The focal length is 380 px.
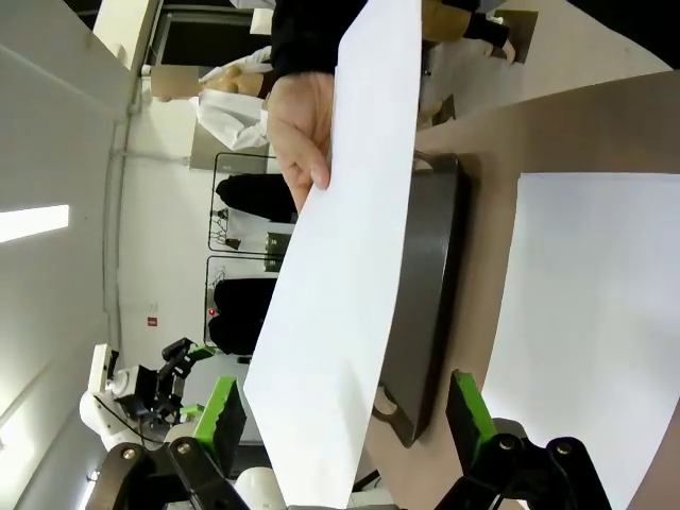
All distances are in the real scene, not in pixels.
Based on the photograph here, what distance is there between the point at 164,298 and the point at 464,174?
4.138 metres

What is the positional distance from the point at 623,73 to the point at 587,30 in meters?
0.286

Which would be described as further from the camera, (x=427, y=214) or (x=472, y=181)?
(x=427, y=214)

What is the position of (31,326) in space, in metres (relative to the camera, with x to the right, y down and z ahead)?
(-2.325, 0.465, 2.184)

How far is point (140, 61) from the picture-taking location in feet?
10.645

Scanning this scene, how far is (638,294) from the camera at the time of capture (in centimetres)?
20.8

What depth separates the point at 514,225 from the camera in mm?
351

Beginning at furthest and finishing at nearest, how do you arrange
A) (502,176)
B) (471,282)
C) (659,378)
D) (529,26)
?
(529,26) → (471,282) → (502,176) → (659,378)

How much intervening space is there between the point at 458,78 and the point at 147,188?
3176 millimetres

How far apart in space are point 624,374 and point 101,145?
13.394ft

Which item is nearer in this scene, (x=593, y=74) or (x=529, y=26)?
(x=593, y=74)

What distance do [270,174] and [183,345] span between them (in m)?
3.213

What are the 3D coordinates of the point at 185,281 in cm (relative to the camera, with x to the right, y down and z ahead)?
(-168.7, 17.6, 393.3)

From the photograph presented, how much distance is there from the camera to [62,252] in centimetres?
266.1

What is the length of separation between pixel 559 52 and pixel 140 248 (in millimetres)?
4047

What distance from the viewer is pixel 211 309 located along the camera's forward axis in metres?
4.050

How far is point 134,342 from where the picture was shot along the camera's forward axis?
13.295 ft

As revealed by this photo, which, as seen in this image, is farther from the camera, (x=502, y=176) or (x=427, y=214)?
(x=427, y=214)

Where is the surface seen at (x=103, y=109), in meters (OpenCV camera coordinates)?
(-2.273, -1.478, 2.972)

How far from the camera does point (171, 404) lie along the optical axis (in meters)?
0.482

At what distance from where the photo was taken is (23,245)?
2060 millimetres

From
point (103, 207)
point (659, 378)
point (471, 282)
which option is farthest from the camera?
point (103, 207)

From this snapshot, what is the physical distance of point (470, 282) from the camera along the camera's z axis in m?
0.422
